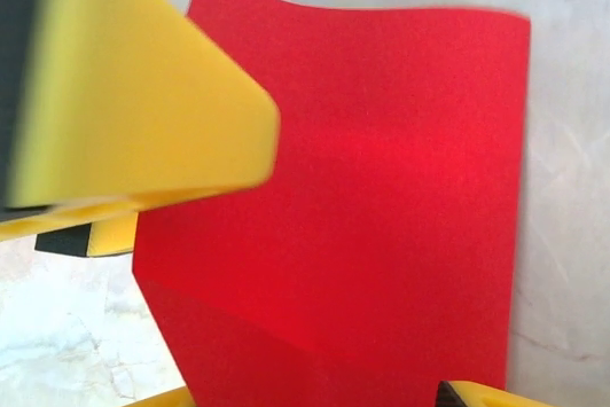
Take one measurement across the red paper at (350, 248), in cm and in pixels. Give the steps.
Actual size ≈ 10.8 cm
Opposite edges: (138, 232), (513, 261)
Size in pixels = √((513 − 138)² + (261 − 232)²) = 376 px
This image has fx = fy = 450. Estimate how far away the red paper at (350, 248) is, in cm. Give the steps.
Distance = focal length × actual size / size in pixels = 450 × 10.8 / 376 = 12.9 cm
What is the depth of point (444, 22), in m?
0.14
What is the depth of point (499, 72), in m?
0.12
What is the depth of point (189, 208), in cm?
13.9
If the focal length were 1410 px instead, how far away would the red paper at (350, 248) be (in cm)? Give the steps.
Distance = focal length × actual size / size in pixels = 1410 × 10.8 / 376 = 40.5 cm
